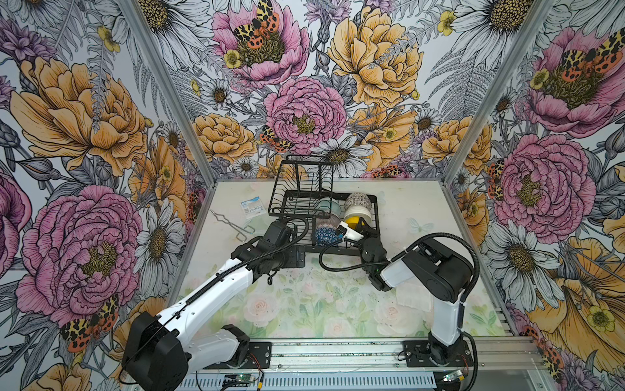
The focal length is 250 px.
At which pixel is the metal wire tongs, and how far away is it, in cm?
(248, 228), 105.8 cm
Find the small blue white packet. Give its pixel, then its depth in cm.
(252, 207), 112.0 cm
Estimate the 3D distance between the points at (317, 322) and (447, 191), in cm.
91.4
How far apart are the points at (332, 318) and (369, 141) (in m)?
0.74
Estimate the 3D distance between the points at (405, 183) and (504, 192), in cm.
43.0
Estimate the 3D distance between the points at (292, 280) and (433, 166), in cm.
87.3
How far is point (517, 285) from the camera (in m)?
0.85
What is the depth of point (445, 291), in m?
0.51
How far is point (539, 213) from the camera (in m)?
0.76
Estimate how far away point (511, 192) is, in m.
0.87
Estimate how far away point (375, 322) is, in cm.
82.1
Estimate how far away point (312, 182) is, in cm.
96.2
